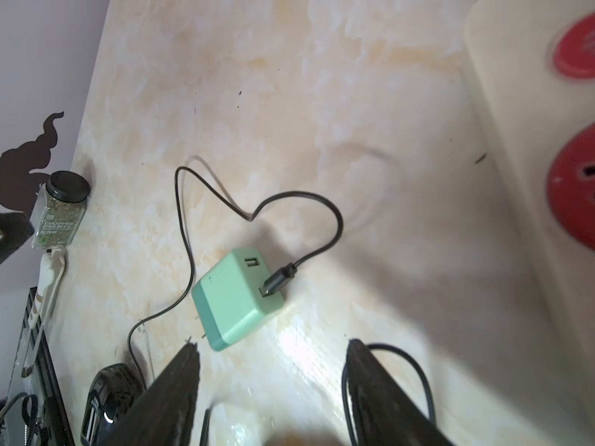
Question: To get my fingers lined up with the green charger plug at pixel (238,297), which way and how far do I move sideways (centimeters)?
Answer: 2.0 centimeters left, roughly.

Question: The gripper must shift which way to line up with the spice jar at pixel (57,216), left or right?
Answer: Left, I think.

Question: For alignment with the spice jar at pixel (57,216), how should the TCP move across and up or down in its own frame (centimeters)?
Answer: Move the gripper 28.2 centimeters left and 6.0 centimeters down.

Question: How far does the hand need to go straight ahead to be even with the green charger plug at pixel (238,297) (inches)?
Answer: Still 1.6 inches.

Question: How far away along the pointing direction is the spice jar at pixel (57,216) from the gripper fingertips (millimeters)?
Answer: 225 millimeters or so.

